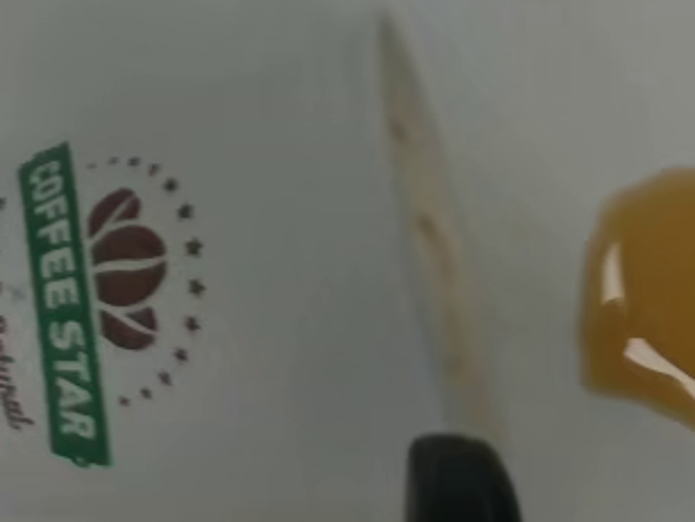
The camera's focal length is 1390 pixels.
(1) What is the distance between the camera and the point at (616, 137)? I need it in mm. Leave out the unit.
Solution: 312
(2) How far from the camera would you say the point at (484, 305) is? I need it in mm. Leave out the unit.
Solution: 310
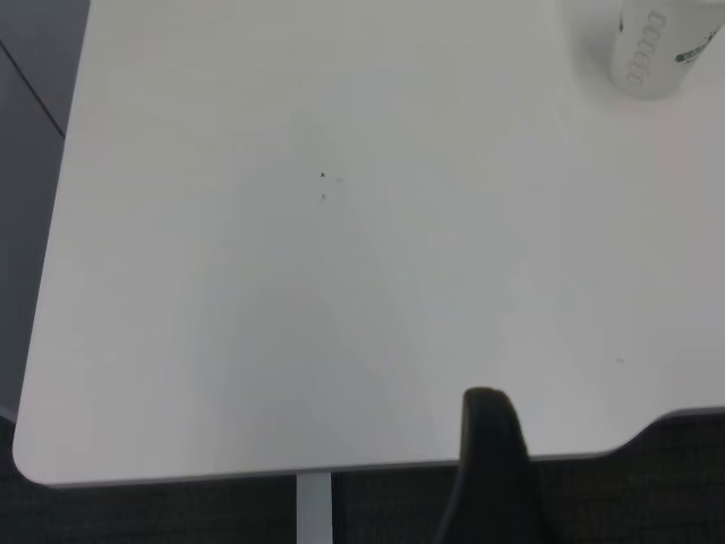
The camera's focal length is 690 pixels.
(3) What is the distance between the camera and the point at (423, 108)? I need it in mm. Leave out the unit.
Solution: 595
(4) How far from the camera would you say the point at (613, 287) is? I need it in mm. Leave out the unit.
Solution: 512
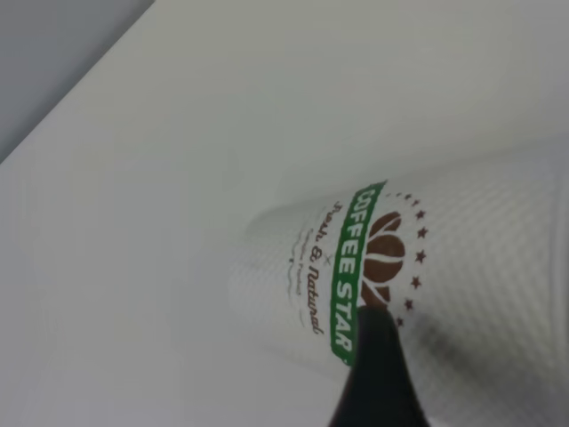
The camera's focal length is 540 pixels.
(5) What is the distance between the camera and the point at (142, 64)? I need it in mm. Leave out the unit.
Solution: 364
(6) How far from the camera would you say the point at (12, 157) is? I need it in mm. Leave out the unit.
Solution: 458
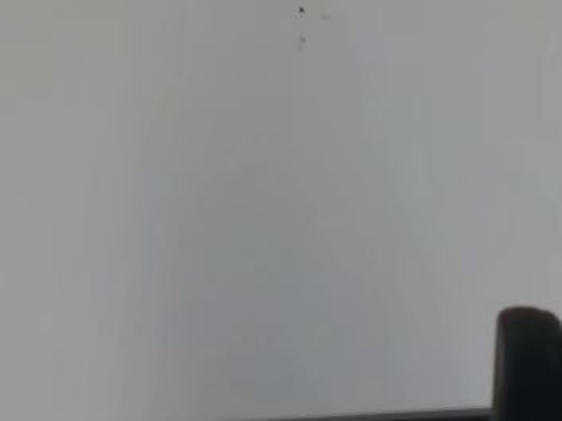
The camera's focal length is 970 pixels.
(7) What is the distance between the camera and the point at (464, 390)? I need it in mm. Leave out the unit.
Solution: 467
(8) How far from the camera would you say the point at (470, 337) is? I need it in mm. Leave out the unit.
Solution: 476
